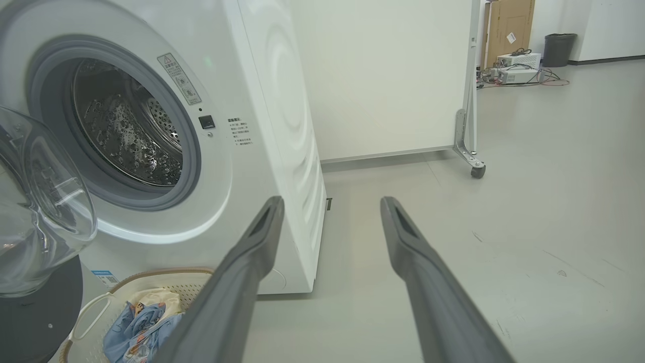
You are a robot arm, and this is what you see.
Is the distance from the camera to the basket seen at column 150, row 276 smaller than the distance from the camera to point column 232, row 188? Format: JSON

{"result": false}

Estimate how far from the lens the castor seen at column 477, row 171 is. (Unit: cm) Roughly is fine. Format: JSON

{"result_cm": 93}

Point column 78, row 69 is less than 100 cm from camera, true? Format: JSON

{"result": true}

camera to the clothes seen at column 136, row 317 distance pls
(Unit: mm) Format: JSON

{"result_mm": 528}

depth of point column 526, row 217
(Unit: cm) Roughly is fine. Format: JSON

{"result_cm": 73}

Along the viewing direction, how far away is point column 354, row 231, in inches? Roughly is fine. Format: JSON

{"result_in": 32}

